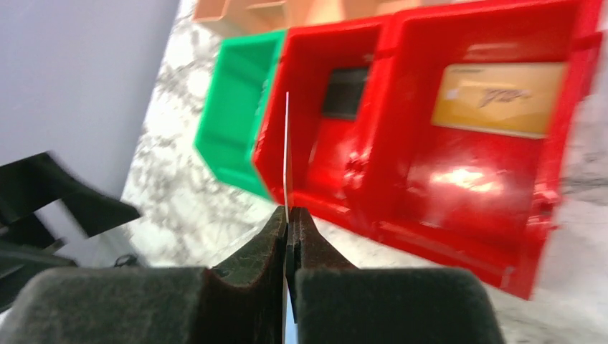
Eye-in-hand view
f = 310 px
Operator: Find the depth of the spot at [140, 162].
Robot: Along the camera's viewing axis, the spot at [140, 162] is 68.2 centimetres out.
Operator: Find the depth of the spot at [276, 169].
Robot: Along the camera's viewing axis, the spot at [276, 169] is 32.4 centimetres out.
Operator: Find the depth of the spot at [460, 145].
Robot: Along the camera's viewing axis, the spot at [460, 145] is 26.0 centimetres out.
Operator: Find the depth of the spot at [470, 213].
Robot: Along the camera's viewing axis, the spot at [470, 213] is 24.7 centimetres out.
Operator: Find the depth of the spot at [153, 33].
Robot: Along the camera's viewing axis, the spot at [153, 33] is 70.5 centimetres out.
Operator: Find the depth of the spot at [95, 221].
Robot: Along the camera's viewing axis, the spot at [95, 221] is 32.4 centimetres out.
